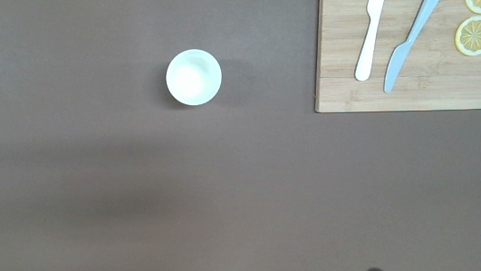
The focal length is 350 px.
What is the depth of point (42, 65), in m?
0.558
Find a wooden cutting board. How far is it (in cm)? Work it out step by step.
Location: (439, 78)
Edge pixels: (319, 30), (455, 30)
Apparent size = 455 − 319 = 136 px
Physical size ≈ 21.3 cm
Distance from the camera = focal length × physical size ÷ apparent size = 350 × 21.3 ÷ 136 = 54.8 cm
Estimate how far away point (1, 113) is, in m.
0.571
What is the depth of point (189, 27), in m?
0.551
